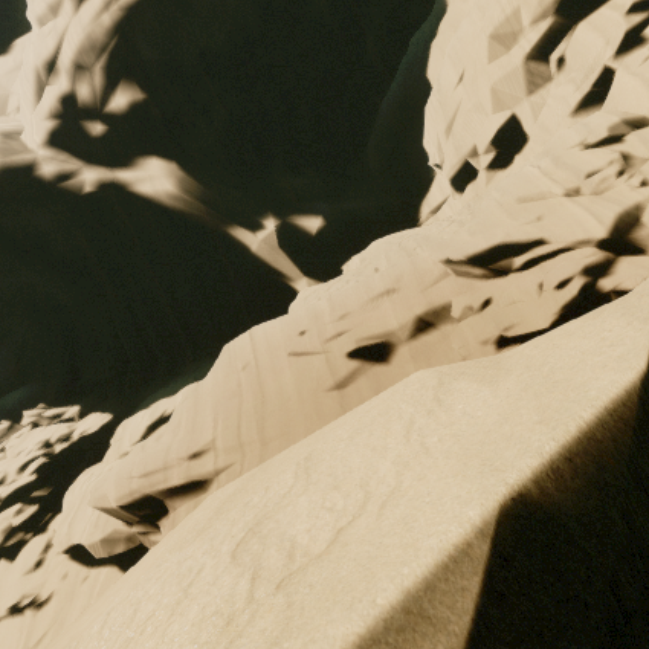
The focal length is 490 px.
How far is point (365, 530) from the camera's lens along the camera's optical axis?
1097 mm

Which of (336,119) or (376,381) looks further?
(336,119)

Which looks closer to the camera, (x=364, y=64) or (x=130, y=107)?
(x=130, y=107)

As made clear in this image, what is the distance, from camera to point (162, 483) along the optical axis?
13856 mm

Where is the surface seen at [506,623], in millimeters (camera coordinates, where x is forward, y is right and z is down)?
(881, 311, 498)

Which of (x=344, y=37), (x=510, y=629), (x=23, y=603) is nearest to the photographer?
(x=510, y=629)

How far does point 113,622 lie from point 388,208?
2112 cm

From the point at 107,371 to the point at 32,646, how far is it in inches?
414

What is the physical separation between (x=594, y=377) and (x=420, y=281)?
1082cm

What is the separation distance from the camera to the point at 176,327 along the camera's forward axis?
889 inches

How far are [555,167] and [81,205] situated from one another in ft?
63.9

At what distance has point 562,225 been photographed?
32.9 ft

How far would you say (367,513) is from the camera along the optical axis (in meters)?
1.16

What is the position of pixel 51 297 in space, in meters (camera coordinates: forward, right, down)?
(24.39, -13.15, -1.51)

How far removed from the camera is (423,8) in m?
25.2

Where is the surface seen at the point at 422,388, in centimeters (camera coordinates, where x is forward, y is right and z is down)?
(162, 32, 20)

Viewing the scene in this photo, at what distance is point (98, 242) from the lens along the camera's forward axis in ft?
75.1

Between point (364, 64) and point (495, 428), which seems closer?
point (495, 428)

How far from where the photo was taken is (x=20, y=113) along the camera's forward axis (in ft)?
85.8

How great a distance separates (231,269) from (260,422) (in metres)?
9.32

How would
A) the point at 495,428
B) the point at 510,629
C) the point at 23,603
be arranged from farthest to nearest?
the point at 23,603 → the point at 495,428 → the point at 510,629

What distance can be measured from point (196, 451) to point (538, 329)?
9.49 m

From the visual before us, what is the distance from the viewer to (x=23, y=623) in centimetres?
1562
